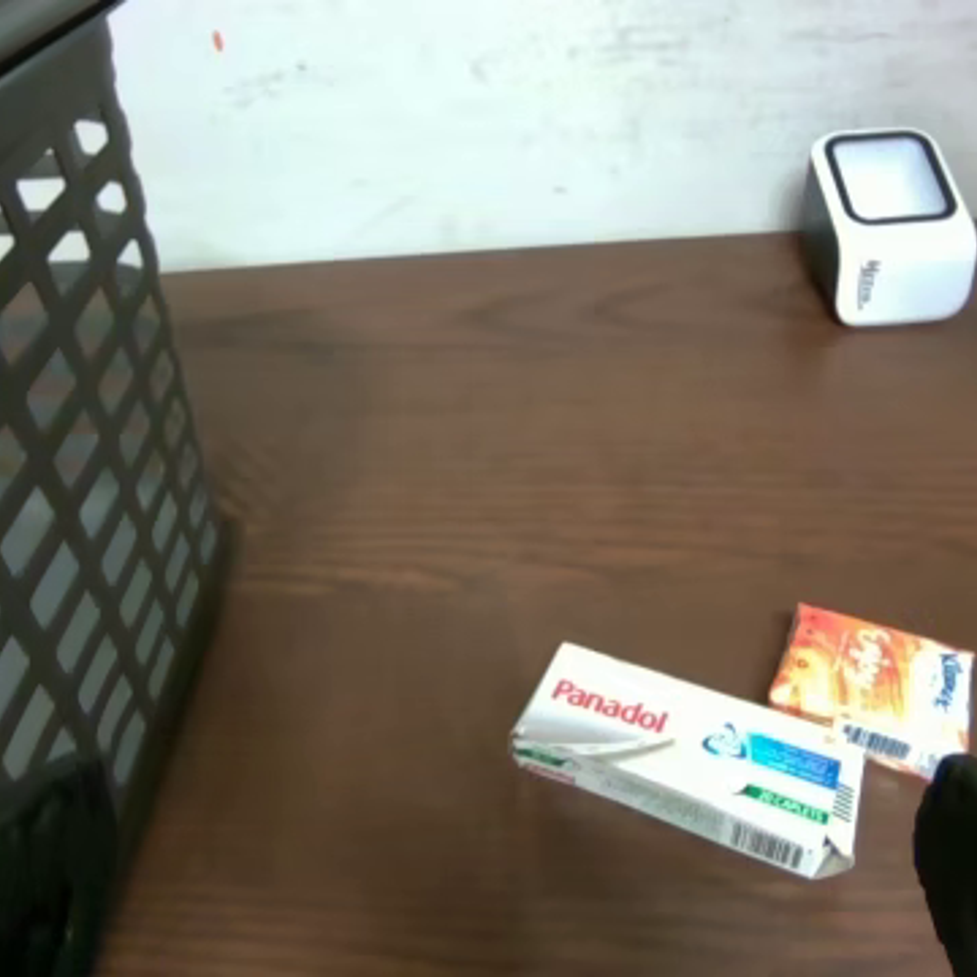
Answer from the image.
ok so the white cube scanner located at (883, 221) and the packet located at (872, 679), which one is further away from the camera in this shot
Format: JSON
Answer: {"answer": "white cube scanner"}
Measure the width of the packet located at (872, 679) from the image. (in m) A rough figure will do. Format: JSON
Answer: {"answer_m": 0.07}
